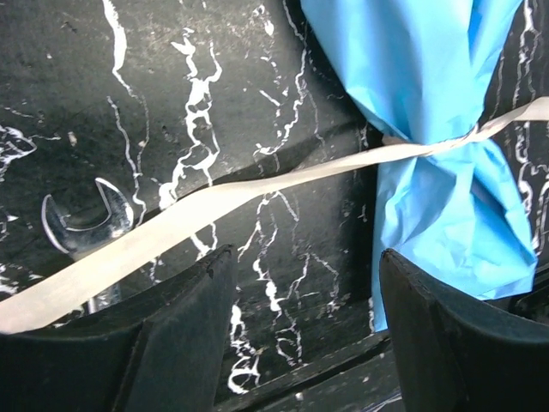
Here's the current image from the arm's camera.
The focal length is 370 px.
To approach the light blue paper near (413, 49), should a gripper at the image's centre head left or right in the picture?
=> right
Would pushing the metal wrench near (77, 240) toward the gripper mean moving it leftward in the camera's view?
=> no
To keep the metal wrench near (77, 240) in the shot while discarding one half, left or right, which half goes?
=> right
